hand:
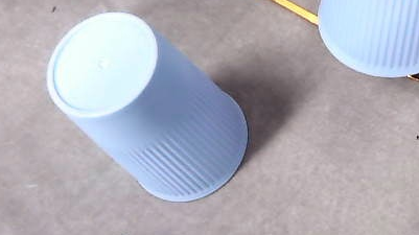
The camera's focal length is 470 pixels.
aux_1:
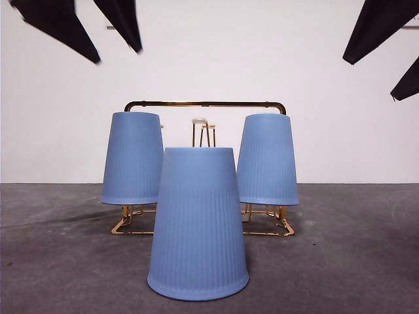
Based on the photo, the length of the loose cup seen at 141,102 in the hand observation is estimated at 12 cm.
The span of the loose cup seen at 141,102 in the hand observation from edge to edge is 7 cm.
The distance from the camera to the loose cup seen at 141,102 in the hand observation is 22 cm.
